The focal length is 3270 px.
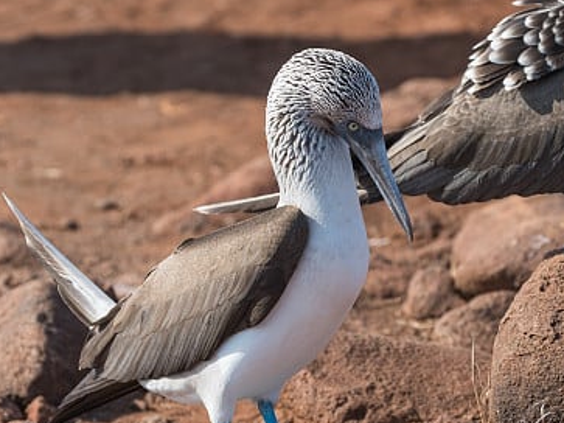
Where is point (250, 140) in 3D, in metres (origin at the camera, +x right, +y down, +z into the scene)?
(-0.20, -0.45, 21.05)

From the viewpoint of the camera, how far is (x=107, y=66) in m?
24.0

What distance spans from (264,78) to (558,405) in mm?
12590

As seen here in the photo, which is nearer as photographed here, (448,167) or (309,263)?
(309,263)

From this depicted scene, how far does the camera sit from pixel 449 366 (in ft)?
43.7

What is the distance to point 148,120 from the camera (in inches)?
870

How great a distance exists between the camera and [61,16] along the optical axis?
25.8 meters

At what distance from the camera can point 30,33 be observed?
25148mm

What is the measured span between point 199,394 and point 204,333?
0.36m

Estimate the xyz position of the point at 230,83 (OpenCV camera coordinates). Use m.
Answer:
(-0.36, -0.91, 23.19)

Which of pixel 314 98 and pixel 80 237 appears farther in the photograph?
pixel 80 237

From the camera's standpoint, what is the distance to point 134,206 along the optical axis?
1904 centimetres

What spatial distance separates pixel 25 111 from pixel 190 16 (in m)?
3.36

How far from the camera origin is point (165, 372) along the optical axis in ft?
34.6

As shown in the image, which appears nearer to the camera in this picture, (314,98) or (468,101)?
(314,98)

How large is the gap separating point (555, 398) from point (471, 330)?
137 inches

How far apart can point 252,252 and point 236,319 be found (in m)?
0.24

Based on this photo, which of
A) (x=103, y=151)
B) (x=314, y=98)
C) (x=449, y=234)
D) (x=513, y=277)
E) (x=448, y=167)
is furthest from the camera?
(x=103, y=151)

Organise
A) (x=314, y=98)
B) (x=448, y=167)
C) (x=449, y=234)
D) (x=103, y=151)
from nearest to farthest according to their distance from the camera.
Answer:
(x=314, y=98) → (x=448, y=167) → (x=449, y=234) → (x=103, y=151)

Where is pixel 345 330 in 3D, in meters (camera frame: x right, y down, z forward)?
(0.28, 0.53, 14.56)

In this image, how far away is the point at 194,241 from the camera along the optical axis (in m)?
10.9

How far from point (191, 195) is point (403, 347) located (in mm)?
5933

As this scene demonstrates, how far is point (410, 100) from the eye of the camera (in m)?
18.1
